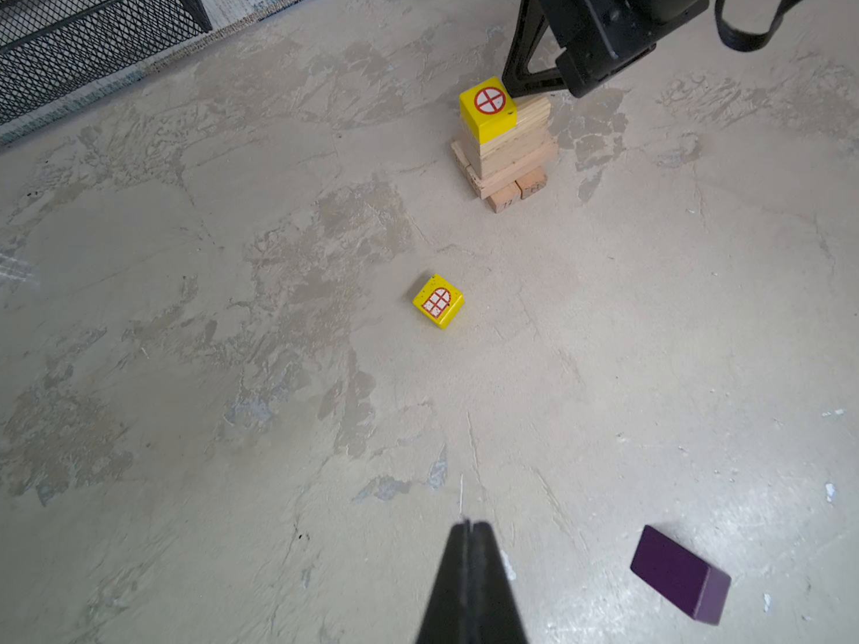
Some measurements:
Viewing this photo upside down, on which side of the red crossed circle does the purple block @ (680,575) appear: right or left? left
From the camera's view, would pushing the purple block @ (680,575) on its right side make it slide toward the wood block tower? yes
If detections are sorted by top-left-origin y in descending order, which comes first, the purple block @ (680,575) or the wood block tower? the purple block
